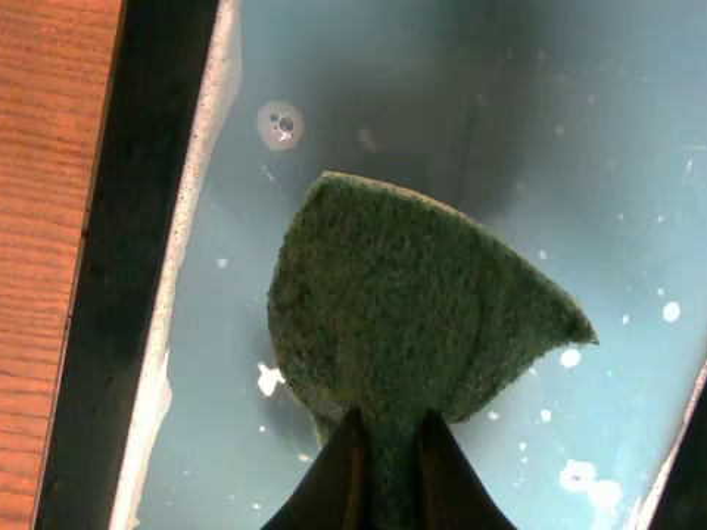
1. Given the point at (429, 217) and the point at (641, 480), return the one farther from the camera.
The point at (641, 480) is further away.
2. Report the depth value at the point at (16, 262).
Around 155 mm.
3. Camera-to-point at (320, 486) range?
Roughly 64 mm.
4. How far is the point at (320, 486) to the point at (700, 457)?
About 149 mm, straight-line.
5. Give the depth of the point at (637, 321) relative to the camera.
The point at (637, 321) sits about 147 mm away.
